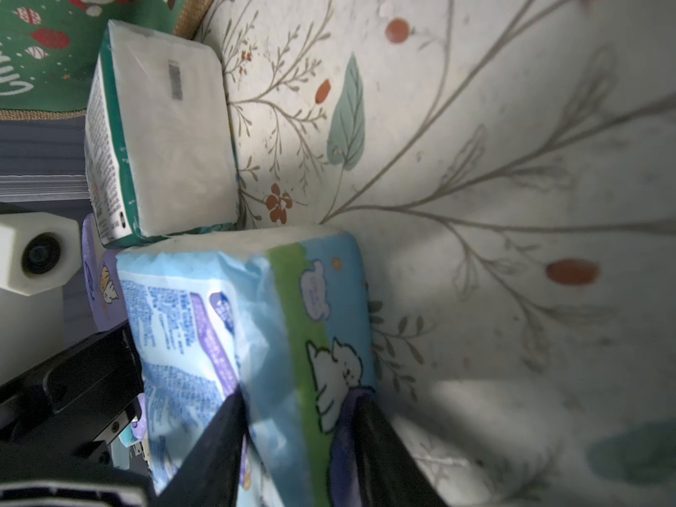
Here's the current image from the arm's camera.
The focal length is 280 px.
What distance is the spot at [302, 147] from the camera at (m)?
0.114 metres.
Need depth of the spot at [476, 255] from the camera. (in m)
0.079 metres.
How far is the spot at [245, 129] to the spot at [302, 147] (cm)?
4.5 centimetres.
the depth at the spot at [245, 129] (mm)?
139 millimetres.
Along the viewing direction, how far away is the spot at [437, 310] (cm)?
8.8 centimetres.
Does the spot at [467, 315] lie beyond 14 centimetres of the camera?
No.
